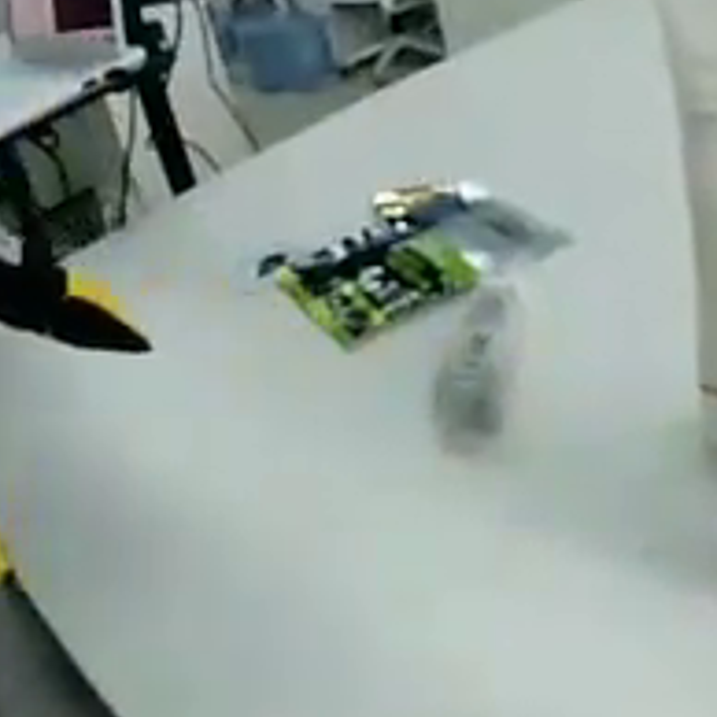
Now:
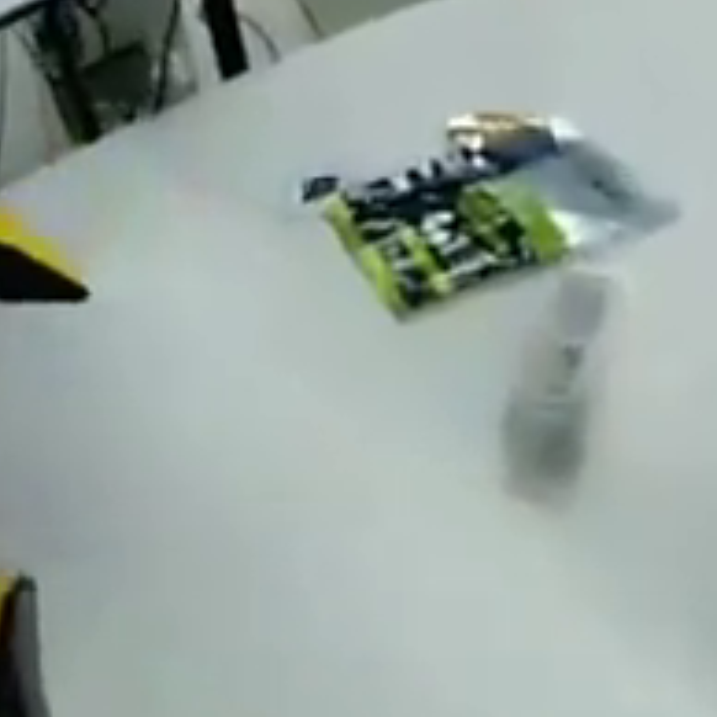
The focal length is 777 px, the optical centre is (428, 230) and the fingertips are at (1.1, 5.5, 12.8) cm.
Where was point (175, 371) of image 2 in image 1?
[165, 414]
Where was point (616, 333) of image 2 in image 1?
[518, 326]
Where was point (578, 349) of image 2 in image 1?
[485, 336]
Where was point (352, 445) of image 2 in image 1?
[317, 442]
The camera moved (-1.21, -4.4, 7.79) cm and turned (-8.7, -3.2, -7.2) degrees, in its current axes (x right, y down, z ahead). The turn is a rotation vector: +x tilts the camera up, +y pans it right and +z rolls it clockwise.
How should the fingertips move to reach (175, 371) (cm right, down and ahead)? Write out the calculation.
Same point in image 1: (165, 414)
Lens distortion: large, but it has little effect on this depth
With the camera's turn undone = (165, 414) rotated by (8.7, 3.2, 7.2) degrees = (205, 261)
Disparity in y = 261 - 371 = -110 px
Pixels from centre = 261 - 230 = 31 px
Depth = (focal length * move down - pixels from centre * move ahead) / disparity = (777 * (-4.4) - 31 * 7.79) / (-110) = (-3418.8 - 241.49) / (-110) = -3660.29 / (-110) = 33.3 cm
Right of the camera ~ -11.4 cm
Down from the camera ~ 6.3 cm
Offset = (right, down, depth) - fingertips = (-11.4, 6.3, 33.3) - (1.1, 5.5, 12.8) = (-12.5, 0.8, 20.5) cm
Between the fingers? no
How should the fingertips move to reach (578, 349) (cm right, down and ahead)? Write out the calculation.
Same point in image 1: (485, 336)
Lens distortion: small
With the camera's turn undone = (485, 336) rotated by (8.7, 3.2, 7.2) degrees = (522, 227)
Disparity in y = 227 - 349 = -122 px
Pixels from centre = 227 - 230 = -3 px
Depth = (focal length * move down - pixels from centre * move ahead) / disparity = (777 * (-4.4) - (-3) * 7.79) / (-122) = (-3418.8 - (-23.37)) / (-122) = -3395.43 / (-122) = 27.8 cm
Right of the camera ~ 5.5 cm
Down from the camera ~ 4.4 cm
Offset = (right, down, depth) - fingertips = (5.5, 4.4, 27.8) - (1.1, 5.5, 12.8) = (4.4, -1.1, 15.0) cm
Between the fingers? no
